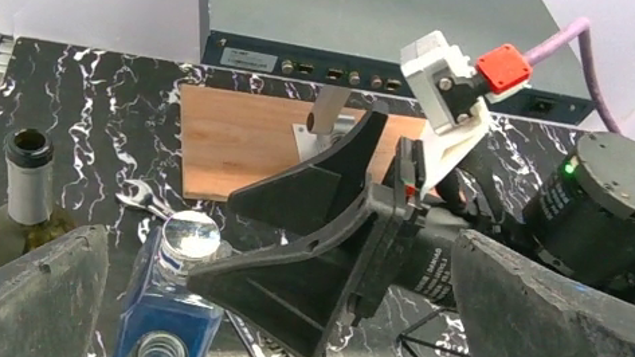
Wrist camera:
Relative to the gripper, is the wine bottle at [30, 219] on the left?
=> Yes.
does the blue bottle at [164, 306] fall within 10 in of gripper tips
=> Yes.
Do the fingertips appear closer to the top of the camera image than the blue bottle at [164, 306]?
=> Yes.
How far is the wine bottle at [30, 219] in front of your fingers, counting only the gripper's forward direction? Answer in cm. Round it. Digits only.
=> 15
